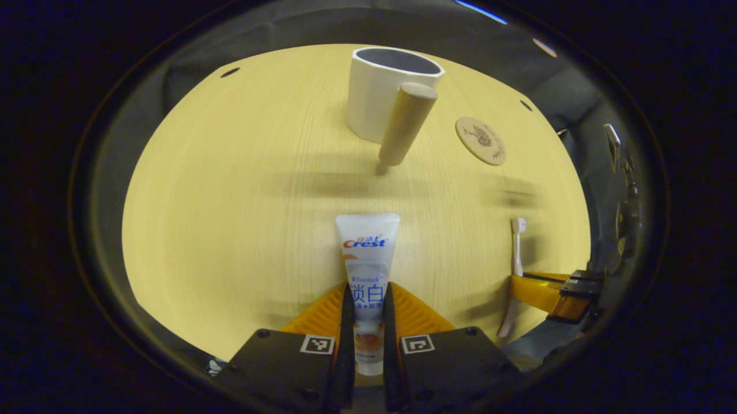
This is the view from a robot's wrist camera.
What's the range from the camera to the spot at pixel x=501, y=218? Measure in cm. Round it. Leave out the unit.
19

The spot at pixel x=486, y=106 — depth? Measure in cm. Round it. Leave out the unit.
27

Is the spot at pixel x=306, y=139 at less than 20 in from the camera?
Yes.

